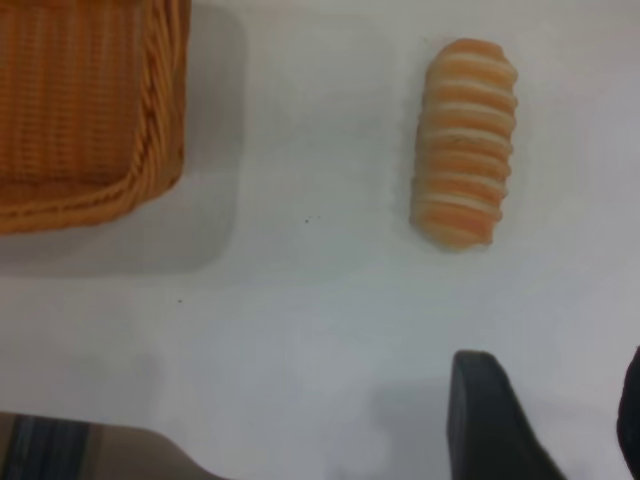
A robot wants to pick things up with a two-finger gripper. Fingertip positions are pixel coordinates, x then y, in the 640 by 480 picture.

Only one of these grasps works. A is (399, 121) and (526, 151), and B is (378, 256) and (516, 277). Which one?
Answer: A

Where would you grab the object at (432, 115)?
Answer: [[399, 140], [522, 157]]

